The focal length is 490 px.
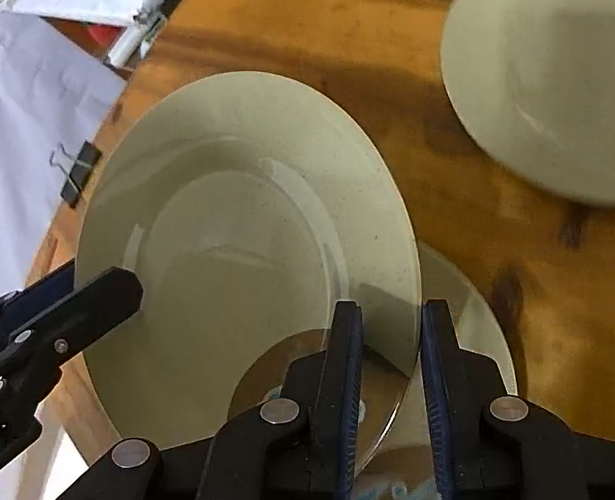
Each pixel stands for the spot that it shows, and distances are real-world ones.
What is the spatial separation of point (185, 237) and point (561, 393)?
15.0cm

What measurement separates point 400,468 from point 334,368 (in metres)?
0.10

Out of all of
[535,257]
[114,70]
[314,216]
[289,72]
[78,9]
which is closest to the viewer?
[314,216]

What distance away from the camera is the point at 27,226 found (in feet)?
3.66

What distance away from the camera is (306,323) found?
0.15 metres

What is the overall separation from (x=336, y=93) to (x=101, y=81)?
106.7 cm

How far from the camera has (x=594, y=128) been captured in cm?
16.0

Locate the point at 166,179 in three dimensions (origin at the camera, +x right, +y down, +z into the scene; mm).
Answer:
(-55, -26, 180)

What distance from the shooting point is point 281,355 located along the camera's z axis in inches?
5.94

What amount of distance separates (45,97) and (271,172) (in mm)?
1106

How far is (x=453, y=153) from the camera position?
0.20 metres

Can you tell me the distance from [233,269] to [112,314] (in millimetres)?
49

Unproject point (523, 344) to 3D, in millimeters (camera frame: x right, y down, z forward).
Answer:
(78, 37, 164)

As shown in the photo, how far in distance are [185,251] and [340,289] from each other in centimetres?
6.8

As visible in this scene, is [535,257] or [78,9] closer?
[535,257]

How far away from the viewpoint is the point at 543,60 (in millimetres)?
178

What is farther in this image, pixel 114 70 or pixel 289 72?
pixel 114 70

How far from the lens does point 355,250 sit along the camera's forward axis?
13.6cm

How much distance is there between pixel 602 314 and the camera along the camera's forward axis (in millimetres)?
151

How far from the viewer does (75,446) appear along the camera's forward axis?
0.931 feet

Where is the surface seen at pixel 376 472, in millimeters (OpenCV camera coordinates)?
(24, 89, 177)

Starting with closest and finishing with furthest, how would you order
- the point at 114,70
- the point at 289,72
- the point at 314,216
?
1. the point at 314,216
2. the point at 289,72
3. the point at 114,70

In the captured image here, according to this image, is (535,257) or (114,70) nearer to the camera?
(535,257)
